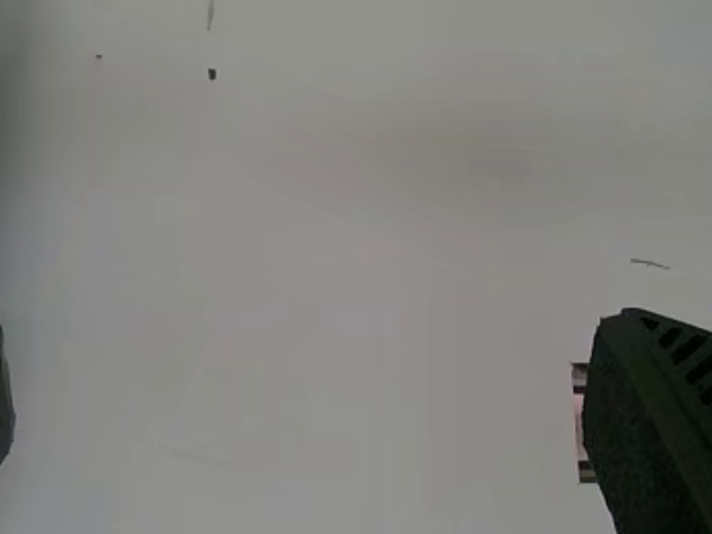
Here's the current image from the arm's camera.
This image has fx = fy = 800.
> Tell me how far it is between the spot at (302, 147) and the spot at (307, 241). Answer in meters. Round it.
About 0.05 m.
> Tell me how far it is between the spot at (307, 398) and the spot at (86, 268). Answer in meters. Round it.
About 0.12 m.
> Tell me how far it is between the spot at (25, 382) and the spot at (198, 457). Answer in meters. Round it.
About 0.09 m.
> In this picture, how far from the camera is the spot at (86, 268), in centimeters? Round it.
Approximately 38 cm.
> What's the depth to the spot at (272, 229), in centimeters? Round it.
40 cm.
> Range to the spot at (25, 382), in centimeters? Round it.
Maybe 36 cm.
